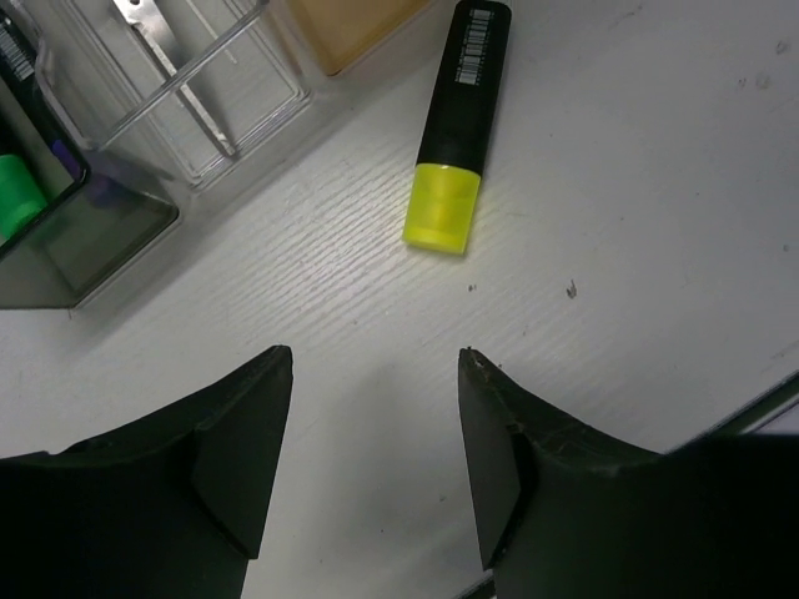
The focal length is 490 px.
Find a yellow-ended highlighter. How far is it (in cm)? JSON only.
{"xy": [456, 125], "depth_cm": 19.5}
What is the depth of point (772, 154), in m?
0.192
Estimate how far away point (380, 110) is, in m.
0.214
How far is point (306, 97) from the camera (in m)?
0.219
